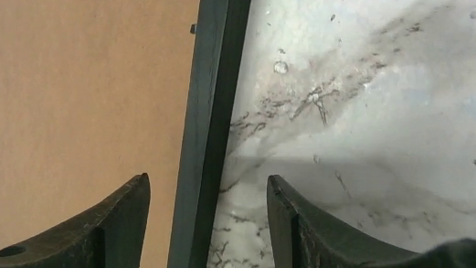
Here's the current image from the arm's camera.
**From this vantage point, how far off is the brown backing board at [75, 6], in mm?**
220mm.

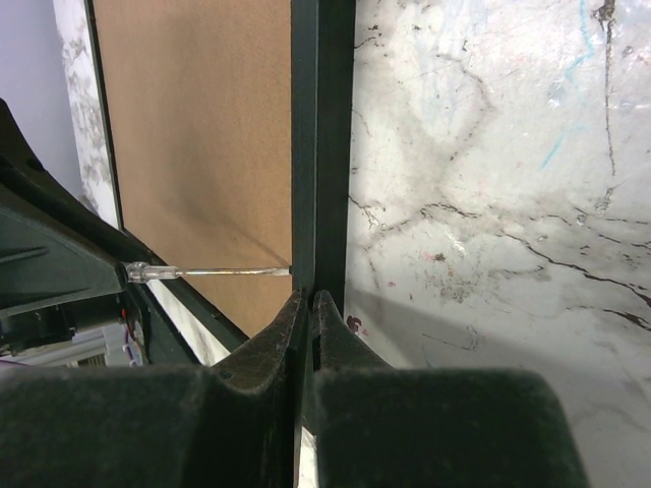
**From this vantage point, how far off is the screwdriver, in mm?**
175mm.

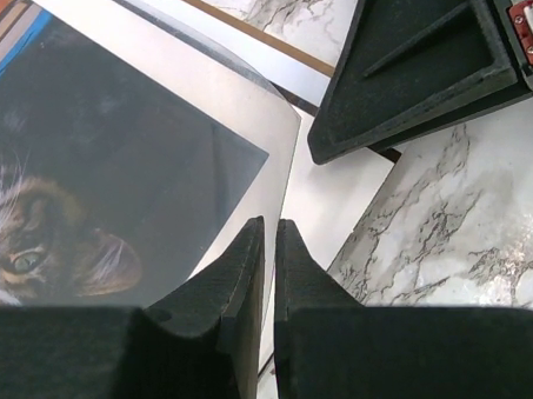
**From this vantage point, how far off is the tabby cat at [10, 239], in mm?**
226mm.

